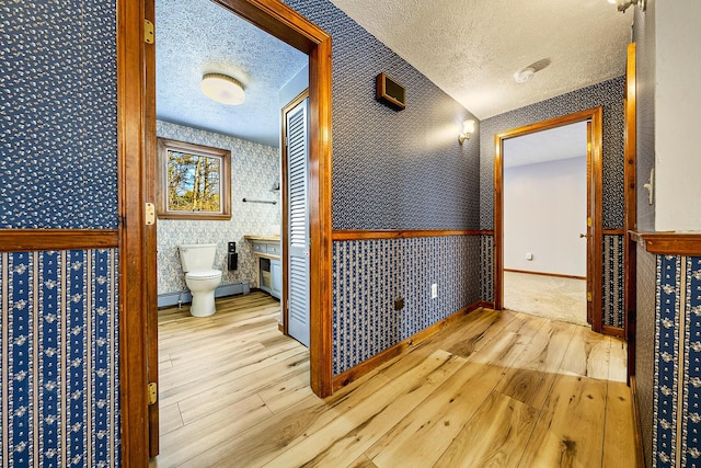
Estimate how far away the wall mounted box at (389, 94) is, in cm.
175.7
